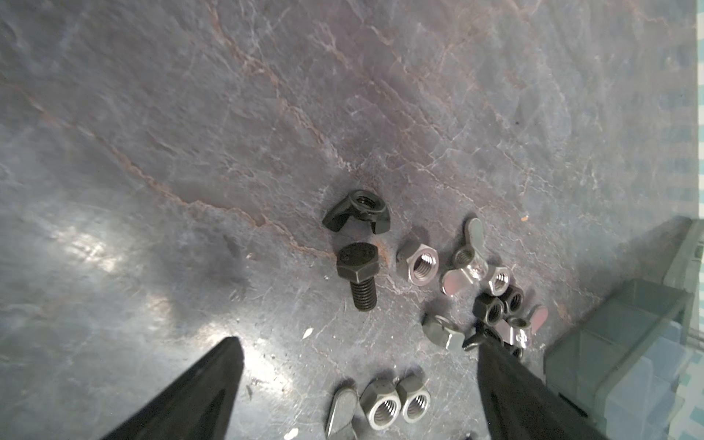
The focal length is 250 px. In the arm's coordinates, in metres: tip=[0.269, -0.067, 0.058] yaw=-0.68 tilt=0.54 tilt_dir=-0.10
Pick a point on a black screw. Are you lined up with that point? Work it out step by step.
Black screw: pixel (358, 257)
Where the gripper would land: (318, 297)
Offset right in the picture ≈ 0.017 m
Offset up in the picture ≈ 0.023 m
Picture right, in the arm's axes = (cos(yaw), sin(yaw)) = (cos(-0.68), sin(-0.68)) = (0.778, -0.629)
Picture up, in the arm's axes = (-sin(yaw), cos(yaw)) = (0.629, 0.778)
Move = offset right * picture right + offset up * picture up = 0.017 * (0.778, -0.629) + 0.023 * (0.629, 0.778) = (0.028, 0.007) m
Target = tip + move = (0.269, -0.067) + (0.028, 0.007) = (0.297, -0.060) m
Length of the move = sqrt(0.028^2 + 0.007^2) = 0.029 m
Lined up (within 0.02 m)? 0.029 >= 0.02, so no
